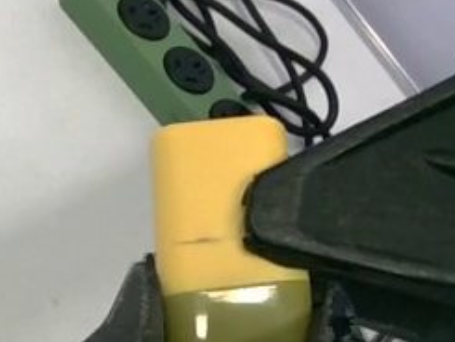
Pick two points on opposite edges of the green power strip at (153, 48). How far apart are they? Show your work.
Real span ≈ 5.2 cm
Opposite edges: (121, 77), (180, 26)
Apparent span = √((180 − 121)² + (77 − 26)²) = 78 px
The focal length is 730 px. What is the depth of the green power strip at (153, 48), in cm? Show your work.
Depth = focal length × real span ÷ apparent span = 730 × 5.2 ÷ 78 = 48.7 cm
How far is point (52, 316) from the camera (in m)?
0.368
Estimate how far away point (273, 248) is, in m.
0.122
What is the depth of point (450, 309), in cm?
17.6
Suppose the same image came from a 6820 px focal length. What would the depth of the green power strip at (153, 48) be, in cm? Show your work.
Depth = focal length × real span ÷ apparent span = 6820 × 5.2 ÷ 78 = 454.7 cm
